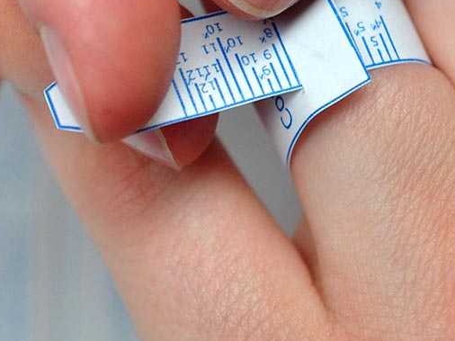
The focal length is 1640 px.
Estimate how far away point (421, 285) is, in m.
0.174
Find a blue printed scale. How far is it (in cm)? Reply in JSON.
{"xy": [282, 57], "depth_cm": 16.9}
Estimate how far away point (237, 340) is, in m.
0.178
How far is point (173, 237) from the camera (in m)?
0.180
